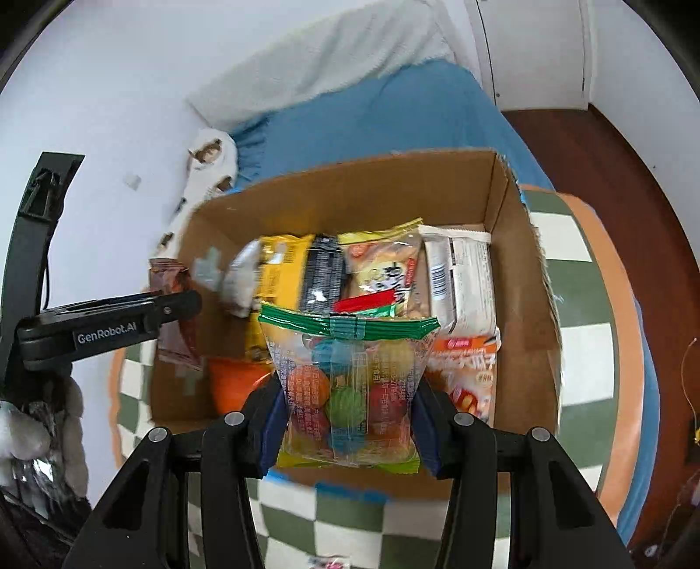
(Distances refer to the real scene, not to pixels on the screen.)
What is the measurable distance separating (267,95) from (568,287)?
1.645 metres

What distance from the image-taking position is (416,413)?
0.092 metres

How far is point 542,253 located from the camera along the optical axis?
0.143 meters

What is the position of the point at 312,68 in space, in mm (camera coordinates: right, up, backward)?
(-195, 1210, -1043)

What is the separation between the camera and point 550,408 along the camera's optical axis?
0.118 metres

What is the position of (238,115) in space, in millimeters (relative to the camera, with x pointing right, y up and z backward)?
(-676, 1103, -1277)

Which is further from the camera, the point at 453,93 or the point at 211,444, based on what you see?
the point at 453,93

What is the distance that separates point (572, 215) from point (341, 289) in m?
0.310

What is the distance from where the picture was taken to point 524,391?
158 mm

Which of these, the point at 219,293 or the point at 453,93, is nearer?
the point at 219,293

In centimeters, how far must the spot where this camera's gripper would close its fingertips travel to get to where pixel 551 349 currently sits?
12.4

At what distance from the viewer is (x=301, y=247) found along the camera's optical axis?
0.281m

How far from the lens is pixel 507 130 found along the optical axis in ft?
2.181

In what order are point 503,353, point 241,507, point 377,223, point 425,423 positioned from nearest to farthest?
1. point 241,507
2. point 425,423
3. point 503,353
4. point 377,223

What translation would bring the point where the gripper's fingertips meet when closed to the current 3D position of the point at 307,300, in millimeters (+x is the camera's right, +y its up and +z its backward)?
(-42, 32, -134)

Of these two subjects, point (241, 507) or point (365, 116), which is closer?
point (241, 507)

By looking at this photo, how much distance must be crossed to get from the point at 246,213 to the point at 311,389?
24.6 cm

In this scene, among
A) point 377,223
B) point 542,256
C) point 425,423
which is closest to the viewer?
point 425,423

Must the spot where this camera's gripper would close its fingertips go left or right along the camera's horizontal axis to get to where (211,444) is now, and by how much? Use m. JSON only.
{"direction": "left", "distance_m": 0.040}

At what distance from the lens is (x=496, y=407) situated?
19.6 centimetres

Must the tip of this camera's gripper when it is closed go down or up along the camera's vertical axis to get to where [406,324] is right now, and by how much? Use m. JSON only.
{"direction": "up", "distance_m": 0.026}

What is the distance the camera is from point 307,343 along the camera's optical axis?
10.2 centimetres

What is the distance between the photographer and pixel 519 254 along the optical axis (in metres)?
0.176

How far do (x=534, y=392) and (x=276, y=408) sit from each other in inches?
6.44

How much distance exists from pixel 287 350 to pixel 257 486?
0.922 feet

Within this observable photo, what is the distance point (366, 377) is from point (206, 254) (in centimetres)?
28.3

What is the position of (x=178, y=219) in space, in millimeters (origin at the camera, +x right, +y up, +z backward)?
(-801, 357, -1049)
